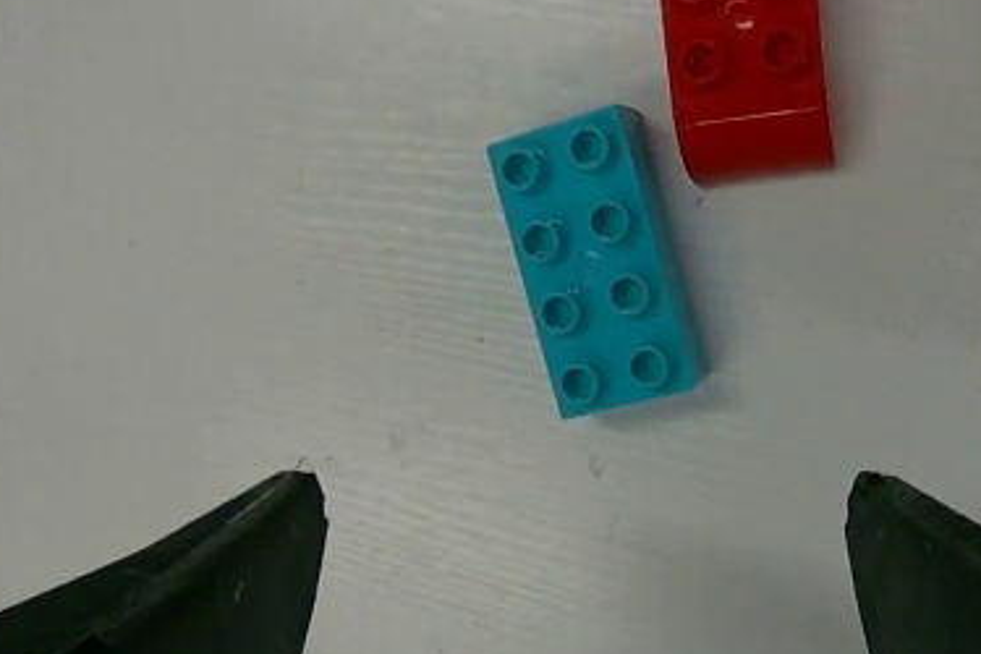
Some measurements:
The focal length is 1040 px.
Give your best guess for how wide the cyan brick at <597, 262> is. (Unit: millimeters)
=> 34 millimeters
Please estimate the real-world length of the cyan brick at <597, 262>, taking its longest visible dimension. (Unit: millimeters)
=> 63 millimeters
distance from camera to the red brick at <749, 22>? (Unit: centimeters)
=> 21 centimeters
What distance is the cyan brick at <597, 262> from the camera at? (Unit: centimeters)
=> 22 centimeters
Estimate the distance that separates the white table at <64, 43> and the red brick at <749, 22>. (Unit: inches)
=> 7 inches
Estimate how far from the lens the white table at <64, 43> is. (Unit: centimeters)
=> 27 centimeters
